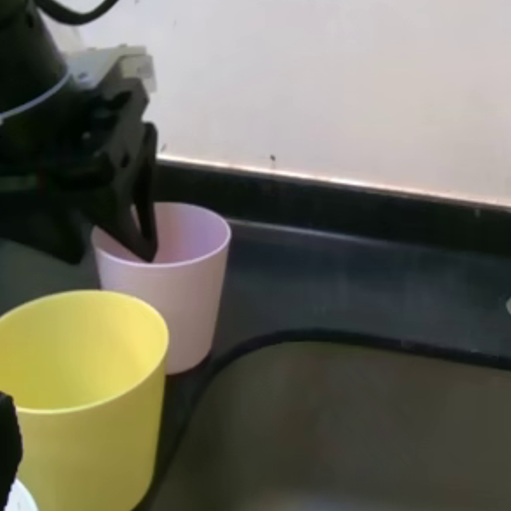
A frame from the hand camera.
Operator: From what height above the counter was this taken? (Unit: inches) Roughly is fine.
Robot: 10in.
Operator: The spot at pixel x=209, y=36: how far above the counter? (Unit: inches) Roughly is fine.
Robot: 6in.
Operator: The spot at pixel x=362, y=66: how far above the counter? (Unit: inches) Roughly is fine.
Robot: 6in.
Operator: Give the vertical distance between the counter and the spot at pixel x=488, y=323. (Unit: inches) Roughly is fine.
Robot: 0in.
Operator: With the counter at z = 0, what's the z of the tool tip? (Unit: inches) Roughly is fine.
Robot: 7in.
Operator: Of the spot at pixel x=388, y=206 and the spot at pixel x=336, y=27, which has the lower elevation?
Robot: The spot at pixel x=388, y=206.
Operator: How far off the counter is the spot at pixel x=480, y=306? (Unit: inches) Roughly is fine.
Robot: 0in.
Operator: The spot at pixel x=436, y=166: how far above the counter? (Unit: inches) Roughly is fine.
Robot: 3in.
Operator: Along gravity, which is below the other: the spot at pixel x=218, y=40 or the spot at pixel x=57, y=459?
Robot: The spot at pixel x=57, y=459.
